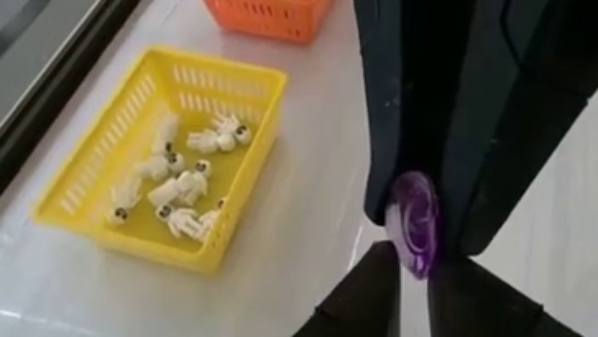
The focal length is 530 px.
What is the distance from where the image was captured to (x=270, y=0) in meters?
0.442

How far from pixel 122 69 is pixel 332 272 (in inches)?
10.54

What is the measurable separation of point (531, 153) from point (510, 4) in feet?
0.088

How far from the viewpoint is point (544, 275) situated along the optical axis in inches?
13.22

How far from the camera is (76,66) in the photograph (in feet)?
1.568

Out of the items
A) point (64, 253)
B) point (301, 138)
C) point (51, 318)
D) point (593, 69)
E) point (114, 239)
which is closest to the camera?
point (593, 69)

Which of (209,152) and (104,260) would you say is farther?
(209,152)

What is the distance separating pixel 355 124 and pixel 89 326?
0.768 ft

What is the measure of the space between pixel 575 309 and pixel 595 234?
0.060 meters

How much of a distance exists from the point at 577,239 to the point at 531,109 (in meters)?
0.311

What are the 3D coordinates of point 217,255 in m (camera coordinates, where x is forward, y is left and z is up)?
(0.352, 0.051, -0.056)

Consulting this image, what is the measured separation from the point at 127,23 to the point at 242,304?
307mm

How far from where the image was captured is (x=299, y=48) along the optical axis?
1.579ft

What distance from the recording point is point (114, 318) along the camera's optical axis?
0.353m

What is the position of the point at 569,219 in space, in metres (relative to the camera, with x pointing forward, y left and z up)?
(0.356, -0.192, -0.036)

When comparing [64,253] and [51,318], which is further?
[64,253]

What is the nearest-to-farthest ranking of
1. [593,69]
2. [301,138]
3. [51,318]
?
1. [593,69]
2. [51,318]
3. [301,138]

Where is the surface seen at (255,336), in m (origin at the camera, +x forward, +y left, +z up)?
(0.336, 0.026, -0.104)

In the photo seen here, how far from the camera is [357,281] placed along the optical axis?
0.280 ft

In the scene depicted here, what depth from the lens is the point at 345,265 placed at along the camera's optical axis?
35.6 cm

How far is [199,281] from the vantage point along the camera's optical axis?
361mm

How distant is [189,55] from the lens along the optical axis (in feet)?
1.321

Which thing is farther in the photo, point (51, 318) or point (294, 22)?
point (294, 22)
